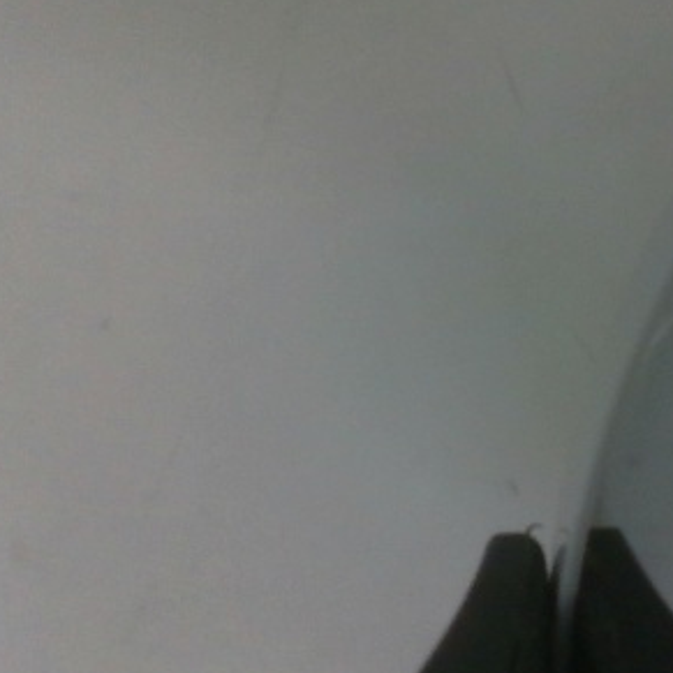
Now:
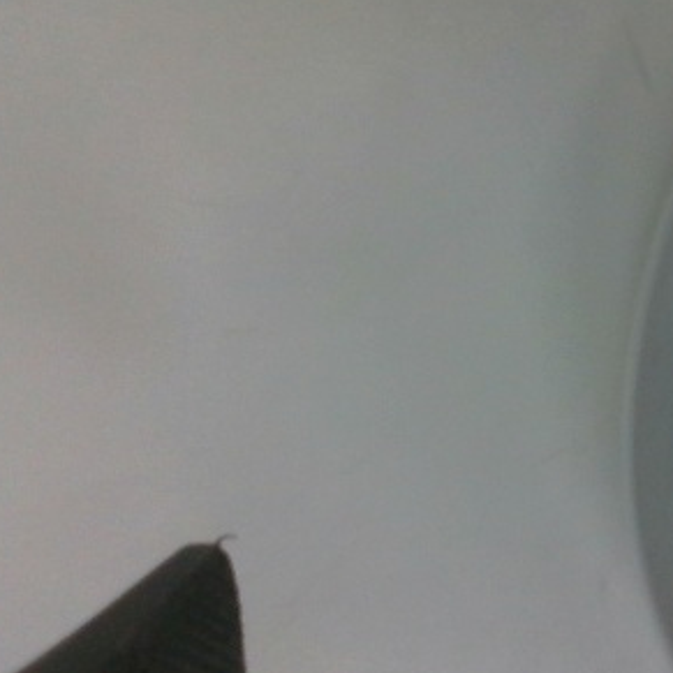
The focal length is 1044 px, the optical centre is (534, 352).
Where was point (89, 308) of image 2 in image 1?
out of view
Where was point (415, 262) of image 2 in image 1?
[283, 265]
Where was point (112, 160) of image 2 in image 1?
out of view
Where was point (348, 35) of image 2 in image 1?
[218, 39]
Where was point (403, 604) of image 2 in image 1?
[265, 607]
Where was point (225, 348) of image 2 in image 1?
[86, 344]
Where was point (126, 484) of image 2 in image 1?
out of view
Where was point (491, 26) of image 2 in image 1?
[364, 36]
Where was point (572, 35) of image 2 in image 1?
[446, 49]
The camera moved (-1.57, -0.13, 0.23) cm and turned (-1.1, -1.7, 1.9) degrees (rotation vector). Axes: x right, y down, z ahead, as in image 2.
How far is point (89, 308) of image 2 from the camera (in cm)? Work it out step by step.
Same point in image 1: out of view, so can't triangulate
Estimated depth ≈ 14.6 cm
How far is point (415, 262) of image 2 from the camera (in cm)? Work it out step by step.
Same point in image 1: (283, 265)
Lens distortion: small
Corrected for the turn = (283, 265) rotated by (1.1, 1.7, -1.9) degrees = (312, 253)
Shift in x = 312 - 415 = -103 px
Pixels from centre = 312 - 534 = -222 px
Depth = (focal length × move right - pixels from centre × move ahead) / shift = (1044 × (-1.57) - (-222) × 0.23) / (-103) = (-1639.08 - (-51.06)) / (-103) = -1588.02 / (-103) = 15.4 cm
